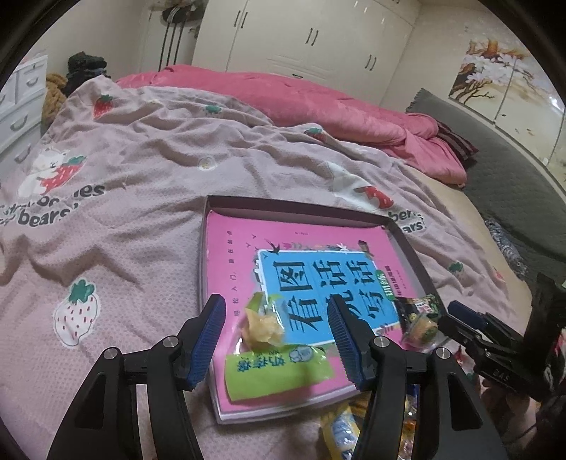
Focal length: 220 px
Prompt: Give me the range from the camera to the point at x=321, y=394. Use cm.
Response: about 15.4 cm

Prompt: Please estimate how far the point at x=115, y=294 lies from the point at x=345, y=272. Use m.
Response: about 0.258 m

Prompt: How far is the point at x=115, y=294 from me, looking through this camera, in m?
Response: about 0.160 m

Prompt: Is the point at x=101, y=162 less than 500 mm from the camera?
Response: yep

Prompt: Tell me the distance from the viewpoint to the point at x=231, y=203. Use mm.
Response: about 254 mm

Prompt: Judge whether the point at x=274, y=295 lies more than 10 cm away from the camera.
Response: yep

